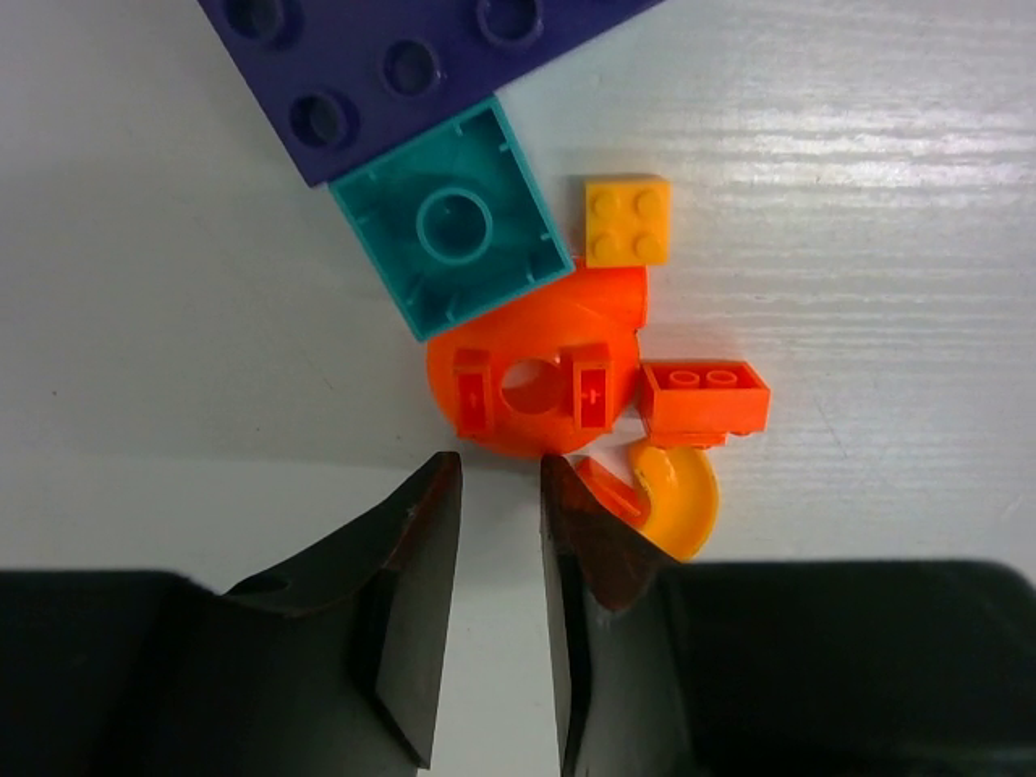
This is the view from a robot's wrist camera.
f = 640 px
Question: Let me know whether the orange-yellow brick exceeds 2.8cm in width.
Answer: no

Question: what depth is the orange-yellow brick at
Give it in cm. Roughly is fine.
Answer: Along the camera's viewing axis, the orange-yellow brick is 12cm out.

